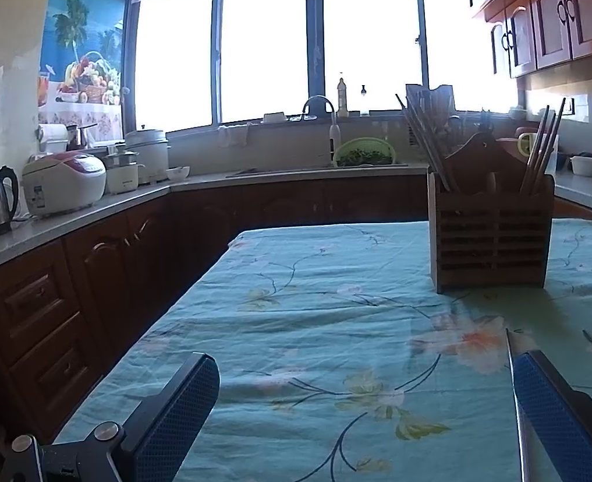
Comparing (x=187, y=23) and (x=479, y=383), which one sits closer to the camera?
(x=479, y=383)

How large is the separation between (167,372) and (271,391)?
0.306ft

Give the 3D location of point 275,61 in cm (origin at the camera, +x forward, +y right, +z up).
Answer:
(226.2, -18.2, 121.3)

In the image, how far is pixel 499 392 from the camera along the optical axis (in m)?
0.195

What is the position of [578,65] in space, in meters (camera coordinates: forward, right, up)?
(1.043, 1.141, 0.764)

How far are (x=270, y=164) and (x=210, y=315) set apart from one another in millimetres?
1853

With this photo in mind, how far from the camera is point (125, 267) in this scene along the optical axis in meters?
1.189

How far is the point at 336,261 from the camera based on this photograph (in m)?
0.483

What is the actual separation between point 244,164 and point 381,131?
2.752ft

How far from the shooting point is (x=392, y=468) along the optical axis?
6.22 inches

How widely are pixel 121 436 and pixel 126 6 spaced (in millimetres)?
2773

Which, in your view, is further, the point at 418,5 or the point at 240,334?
the point at 418,5

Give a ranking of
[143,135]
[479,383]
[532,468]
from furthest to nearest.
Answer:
1. [143,135]
2. [479,383]
3. [532,468]

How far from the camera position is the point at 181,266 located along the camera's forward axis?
64.14 inches

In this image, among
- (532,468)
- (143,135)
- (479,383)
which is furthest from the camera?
(143,135)

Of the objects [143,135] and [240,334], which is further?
[143,135]

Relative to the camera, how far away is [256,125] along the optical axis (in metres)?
2.103

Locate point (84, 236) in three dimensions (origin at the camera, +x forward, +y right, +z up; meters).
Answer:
(0.974, -0.652, 0.017)

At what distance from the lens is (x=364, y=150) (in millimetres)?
1793

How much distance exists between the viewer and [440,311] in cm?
31.5

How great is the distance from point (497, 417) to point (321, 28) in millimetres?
2511

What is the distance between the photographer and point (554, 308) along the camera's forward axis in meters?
0.277

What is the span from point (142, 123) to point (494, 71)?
2.413 m
